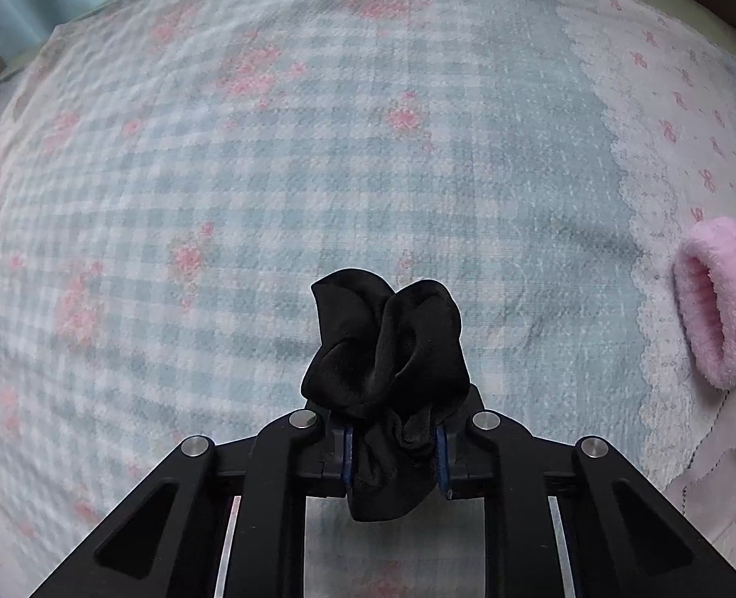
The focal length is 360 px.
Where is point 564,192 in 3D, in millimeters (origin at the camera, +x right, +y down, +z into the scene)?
(87, -46, 137)

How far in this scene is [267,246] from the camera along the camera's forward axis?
0.14m

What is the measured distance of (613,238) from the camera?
131 millimetres

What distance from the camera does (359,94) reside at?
15.2cm

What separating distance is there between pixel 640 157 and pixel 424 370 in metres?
0.16

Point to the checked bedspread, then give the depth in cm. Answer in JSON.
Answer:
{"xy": [279, 169], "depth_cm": 14.8}

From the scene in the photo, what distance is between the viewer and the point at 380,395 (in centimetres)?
8.7

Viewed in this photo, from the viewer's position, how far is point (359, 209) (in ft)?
0.47

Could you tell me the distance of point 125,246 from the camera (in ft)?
0.49

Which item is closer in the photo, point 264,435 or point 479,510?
point 264,435

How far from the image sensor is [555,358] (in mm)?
126

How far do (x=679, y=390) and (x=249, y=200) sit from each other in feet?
0.71

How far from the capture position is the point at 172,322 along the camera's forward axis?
0.14 m

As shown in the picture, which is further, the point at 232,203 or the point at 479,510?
the point at 232,203

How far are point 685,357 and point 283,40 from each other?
27.3 cm

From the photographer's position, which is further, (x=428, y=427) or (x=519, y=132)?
(x=519, y=132)

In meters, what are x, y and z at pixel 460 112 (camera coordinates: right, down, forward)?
(0.042, -0.086, 0.147)

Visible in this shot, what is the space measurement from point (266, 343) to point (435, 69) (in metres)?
0.15
